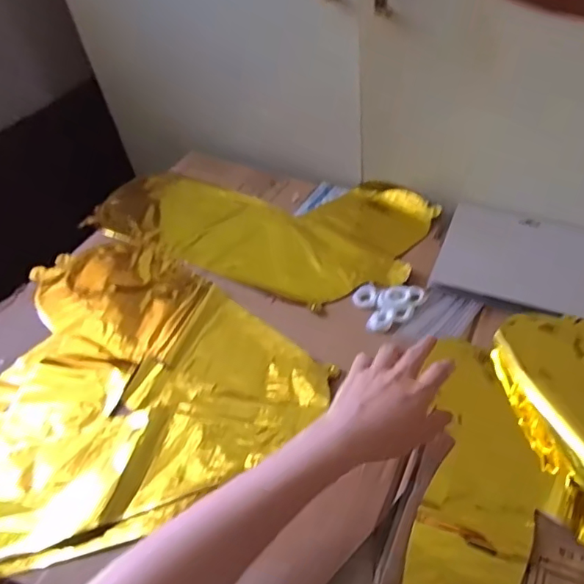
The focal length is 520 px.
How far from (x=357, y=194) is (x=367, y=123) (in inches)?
3.87

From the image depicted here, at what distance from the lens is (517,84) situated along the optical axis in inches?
24.76

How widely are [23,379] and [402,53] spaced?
54.4cm

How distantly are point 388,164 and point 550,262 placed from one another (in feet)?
0.827

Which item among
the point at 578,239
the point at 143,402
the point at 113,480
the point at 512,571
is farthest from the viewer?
the point at 578,239

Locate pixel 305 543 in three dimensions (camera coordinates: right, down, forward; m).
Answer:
(0.014, 0.207, 0.411)

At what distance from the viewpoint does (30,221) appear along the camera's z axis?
1102mm

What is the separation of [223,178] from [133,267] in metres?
0.227

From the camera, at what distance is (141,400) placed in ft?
1.755

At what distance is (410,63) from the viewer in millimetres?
648

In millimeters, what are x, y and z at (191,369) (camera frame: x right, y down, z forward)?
(-92, 82, 546)

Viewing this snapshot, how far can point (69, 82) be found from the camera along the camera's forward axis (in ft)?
3.473

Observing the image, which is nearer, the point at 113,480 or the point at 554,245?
the point at 113,480

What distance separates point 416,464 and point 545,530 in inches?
4.83

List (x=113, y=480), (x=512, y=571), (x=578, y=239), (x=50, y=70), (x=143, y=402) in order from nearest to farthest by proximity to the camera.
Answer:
1. (x=512, y=571)
2. (x=113, y=480)
3. (x=143, y=402)
4. (x=578, y=239)
5. (x=50, y=70)

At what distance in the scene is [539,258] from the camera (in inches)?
25.91

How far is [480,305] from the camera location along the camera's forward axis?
57.4cm

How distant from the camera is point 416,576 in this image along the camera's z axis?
380 millimetres

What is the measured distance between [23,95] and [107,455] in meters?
0.736

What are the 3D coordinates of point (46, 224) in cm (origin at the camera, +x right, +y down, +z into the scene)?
(-43.5, -11.3, 112.6)

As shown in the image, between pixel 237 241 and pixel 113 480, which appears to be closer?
pixel 113 480

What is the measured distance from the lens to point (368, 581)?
1.267 ft
